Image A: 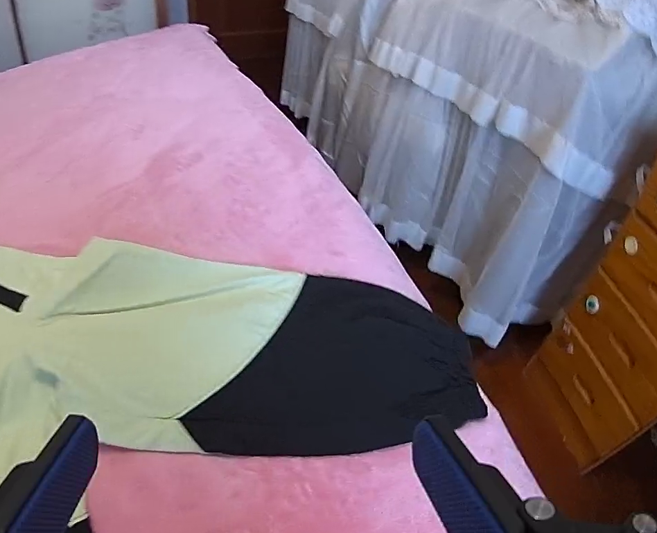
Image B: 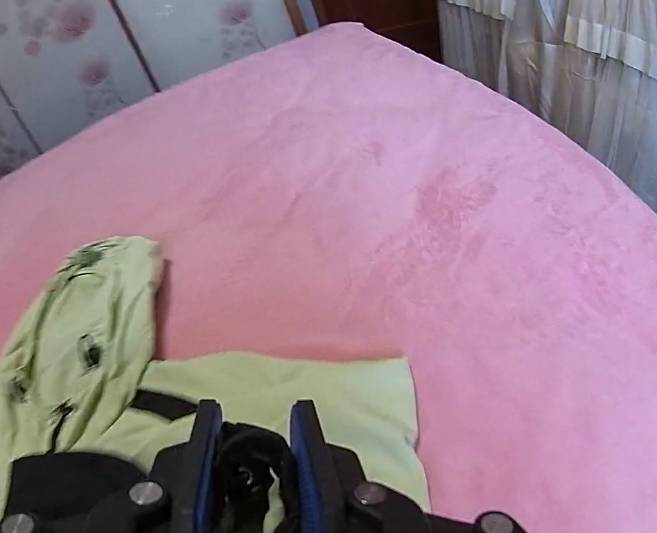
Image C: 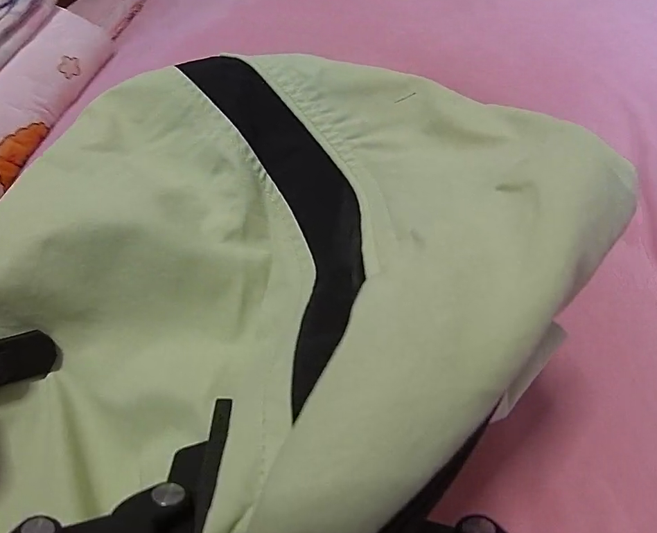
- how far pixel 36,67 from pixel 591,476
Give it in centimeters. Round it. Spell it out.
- one hundred eleven centimetres
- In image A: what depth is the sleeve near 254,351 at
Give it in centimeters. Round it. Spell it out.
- thirty-seven centimetres
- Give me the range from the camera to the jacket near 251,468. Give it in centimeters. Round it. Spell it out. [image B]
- ten centimetres
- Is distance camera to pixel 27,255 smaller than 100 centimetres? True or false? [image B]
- true
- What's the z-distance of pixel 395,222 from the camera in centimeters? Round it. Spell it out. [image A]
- one hundred twenty-two centimetres
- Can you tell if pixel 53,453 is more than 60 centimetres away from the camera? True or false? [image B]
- false
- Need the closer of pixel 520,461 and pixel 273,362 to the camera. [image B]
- pixel 520,461
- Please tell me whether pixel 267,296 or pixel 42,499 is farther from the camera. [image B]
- pixel 267,296
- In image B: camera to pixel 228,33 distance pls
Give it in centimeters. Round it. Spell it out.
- one hundred seventy centimetres
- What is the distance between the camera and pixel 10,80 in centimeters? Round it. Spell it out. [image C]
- sixty-seven centimetres
